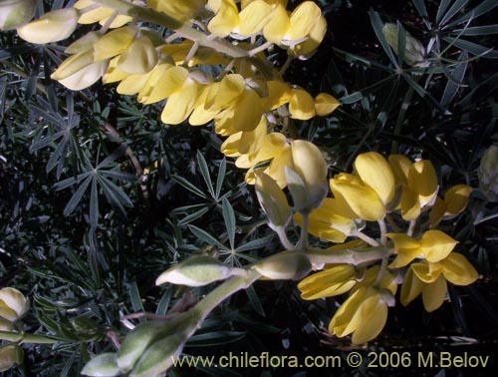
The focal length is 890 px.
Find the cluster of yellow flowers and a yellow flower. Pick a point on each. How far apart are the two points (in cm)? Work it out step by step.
Cluster of yellow flowers: pixel (407, 248), depth ~ 16.9 cm
Yellow flower: pixel (436, 279), depth ~ 17.8 cm
Offset in the image plane ~ 1.0 cm
Depth offset = 17.8 - 16.9 = 0.9 cm
Straight-line distance = sqrt(offset in the image plane**2 + depth offset**2) = sqrt(1.0**2 + 0.9**2) = 1.3 cm
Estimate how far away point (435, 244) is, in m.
0.166
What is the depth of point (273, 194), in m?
0.162
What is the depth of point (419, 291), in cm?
18.2
